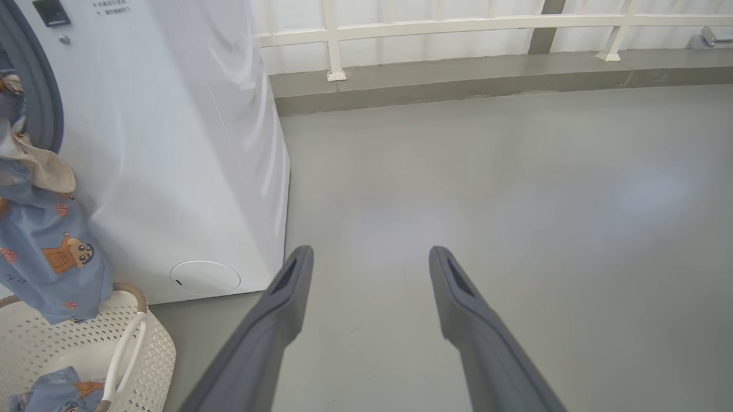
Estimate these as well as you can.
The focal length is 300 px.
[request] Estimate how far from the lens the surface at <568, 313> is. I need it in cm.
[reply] 48.2 centimetres.
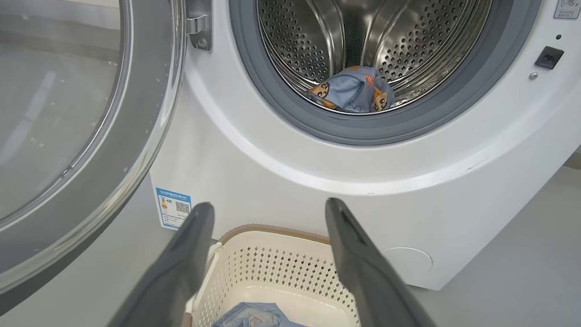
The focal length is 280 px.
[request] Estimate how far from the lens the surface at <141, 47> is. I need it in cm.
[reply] 19.4 centimetres.
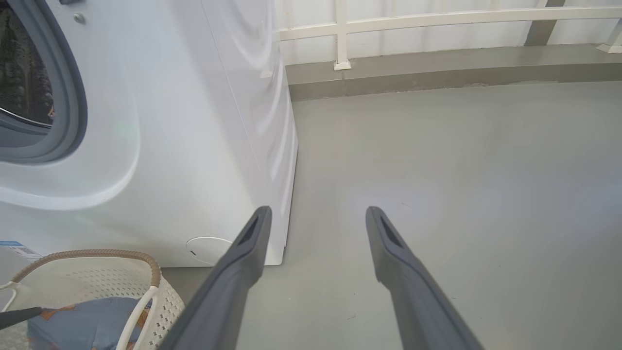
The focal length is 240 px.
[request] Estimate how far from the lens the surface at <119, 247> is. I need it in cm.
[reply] 42.0 centimetres.
